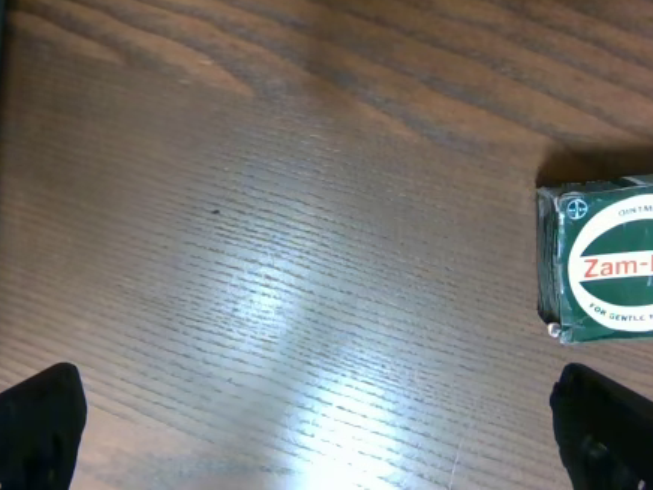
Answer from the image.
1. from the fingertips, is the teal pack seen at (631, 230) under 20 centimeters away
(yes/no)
Yes.
